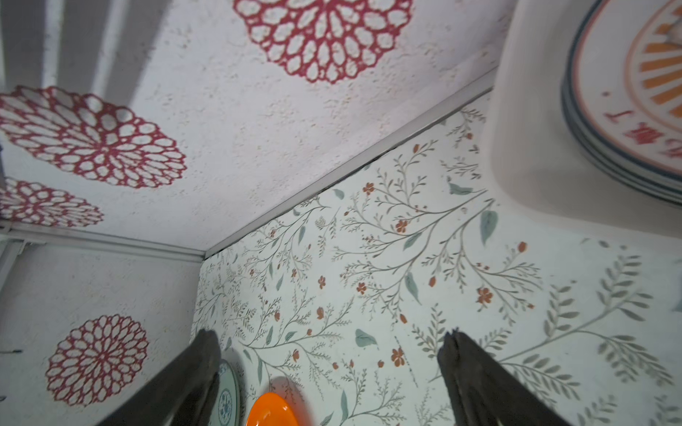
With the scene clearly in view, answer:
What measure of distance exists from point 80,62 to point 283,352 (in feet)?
1.382

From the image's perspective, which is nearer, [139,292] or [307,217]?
[307,217]

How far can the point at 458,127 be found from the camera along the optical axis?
278 millimetres

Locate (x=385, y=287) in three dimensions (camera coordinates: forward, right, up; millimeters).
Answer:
(295, 52, -82)

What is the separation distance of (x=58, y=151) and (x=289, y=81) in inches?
14.28

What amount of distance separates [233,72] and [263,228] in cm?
30.8

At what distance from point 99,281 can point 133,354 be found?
19.0 centimetres

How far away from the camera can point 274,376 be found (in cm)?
38.9

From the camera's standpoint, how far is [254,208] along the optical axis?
1.817 feet

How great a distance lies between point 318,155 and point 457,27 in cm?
24.5

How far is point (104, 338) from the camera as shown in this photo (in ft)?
1.881

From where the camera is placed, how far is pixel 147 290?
65.9cm

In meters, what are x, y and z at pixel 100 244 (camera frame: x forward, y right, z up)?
(0.598, -0.599, -0.072)

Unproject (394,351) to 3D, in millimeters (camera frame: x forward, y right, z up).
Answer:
(270, 58, -139)

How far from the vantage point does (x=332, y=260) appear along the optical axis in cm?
36.2

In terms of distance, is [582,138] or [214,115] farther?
[214,115]

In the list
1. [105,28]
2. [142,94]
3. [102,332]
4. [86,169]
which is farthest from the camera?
[102,332]

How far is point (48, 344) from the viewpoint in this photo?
0.509m

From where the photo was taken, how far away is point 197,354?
8.1cm

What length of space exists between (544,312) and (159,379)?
0.248m

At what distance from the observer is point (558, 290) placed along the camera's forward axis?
0.637 feet

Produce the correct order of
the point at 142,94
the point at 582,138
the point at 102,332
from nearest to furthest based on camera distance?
the point at 582,138 < the point at 142,94 < the point at 102,332

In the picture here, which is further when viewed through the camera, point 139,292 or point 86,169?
point 139,292
